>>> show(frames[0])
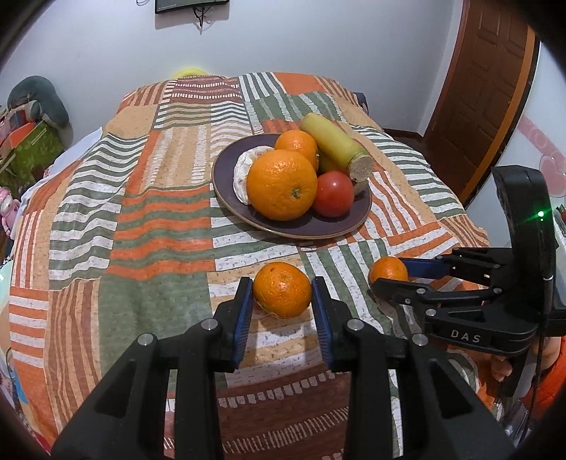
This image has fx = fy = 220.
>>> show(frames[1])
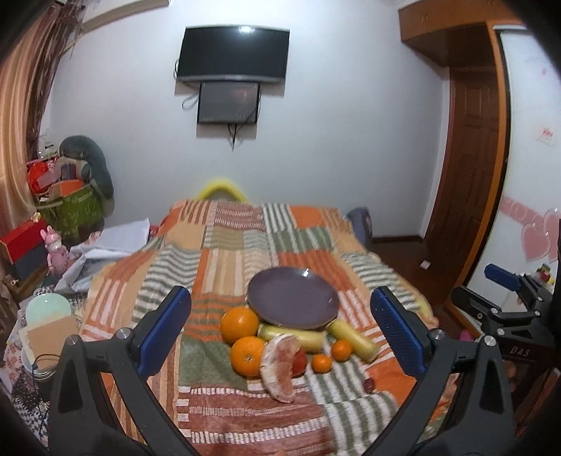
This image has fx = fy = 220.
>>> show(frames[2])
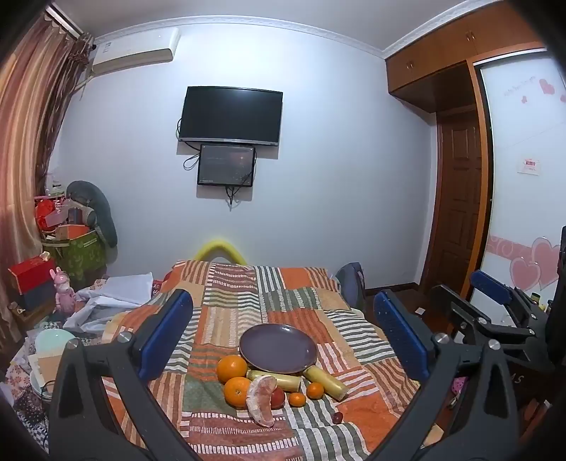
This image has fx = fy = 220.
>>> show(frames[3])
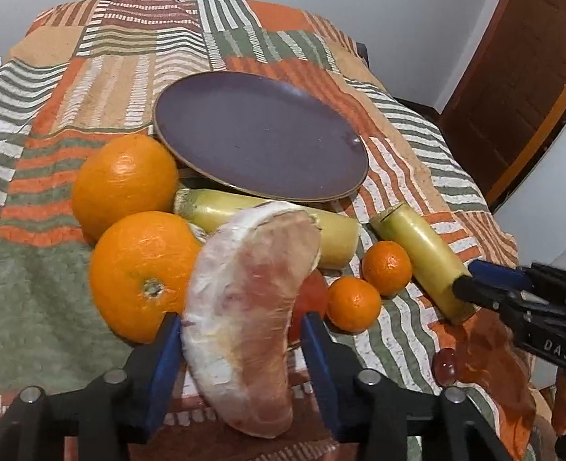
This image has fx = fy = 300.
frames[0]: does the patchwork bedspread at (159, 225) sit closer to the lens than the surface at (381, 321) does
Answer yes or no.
No
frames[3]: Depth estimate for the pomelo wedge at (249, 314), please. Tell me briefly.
Roughly 10.4 centimeters.
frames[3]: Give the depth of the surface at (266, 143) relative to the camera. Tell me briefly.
Looks like 25.8 centimeters.
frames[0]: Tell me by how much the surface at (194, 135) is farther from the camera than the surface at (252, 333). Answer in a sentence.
I'd say 18.5 centimeters.
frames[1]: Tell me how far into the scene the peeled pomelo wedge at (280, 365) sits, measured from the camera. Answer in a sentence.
I'd say 24.6 centimeters.
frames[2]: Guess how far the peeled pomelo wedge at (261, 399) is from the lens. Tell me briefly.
29.0 centimeters from the camera.
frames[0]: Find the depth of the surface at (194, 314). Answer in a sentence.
Its depth is about 15.0 centimeters.
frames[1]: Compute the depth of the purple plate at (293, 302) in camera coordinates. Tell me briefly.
Depth: 43.0 centimeters.
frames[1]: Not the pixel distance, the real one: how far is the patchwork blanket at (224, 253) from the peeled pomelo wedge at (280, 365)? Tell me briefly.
~38.9 centimeters
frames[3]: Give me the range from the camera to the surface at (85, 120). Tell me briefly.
Maybe 21.1 centimeters.
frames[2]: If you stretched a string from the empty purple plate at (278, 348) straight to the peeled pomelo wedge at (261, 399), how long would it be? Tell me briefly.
20.8 centimeters
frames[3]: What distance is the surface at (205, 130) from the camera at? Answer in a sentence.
I'd say 23.3 centimeters.
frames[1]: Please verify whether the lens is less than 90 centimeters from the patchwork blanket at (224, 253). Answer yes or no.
Yes
